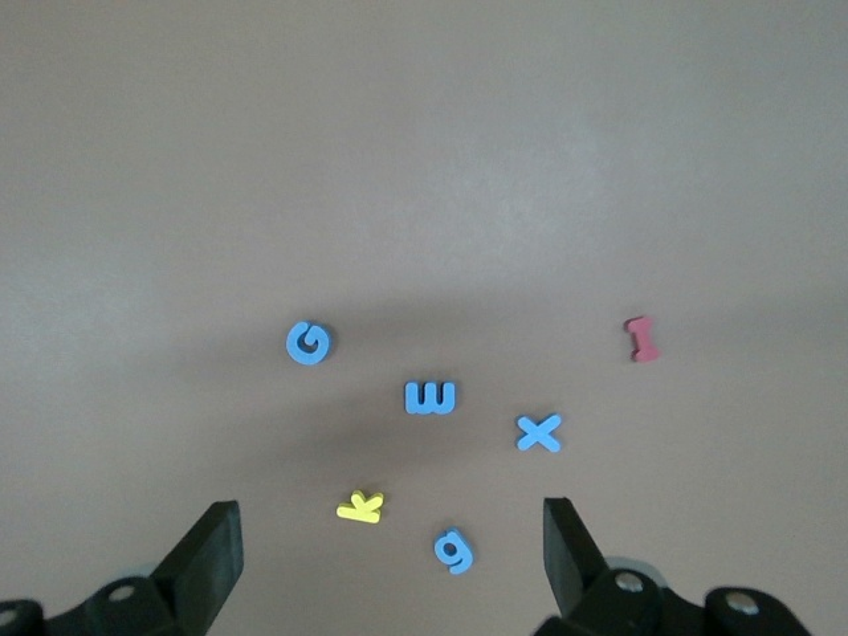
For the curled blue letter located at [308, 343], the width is 3.2 cm.
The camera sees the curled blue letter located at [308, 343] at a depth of 37.8 cm.
